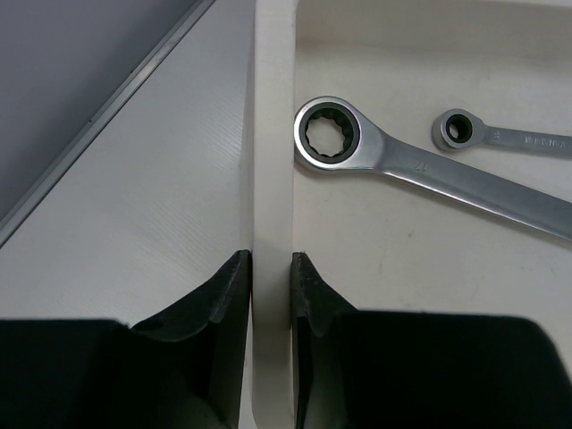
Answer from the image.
Question: Please tell me the depth of the point at (271, 343) as seen from the camera.
Answer: Looks like 12.8 cm.

Question: Any idea how far the point at (392, 18) is from the point at (463, 238)?
Answer: approx 9.7 cm

Question: what is distance between the point at (271, 343) and the point at (381, 189)
Answer: It comes to 7.9 cm.

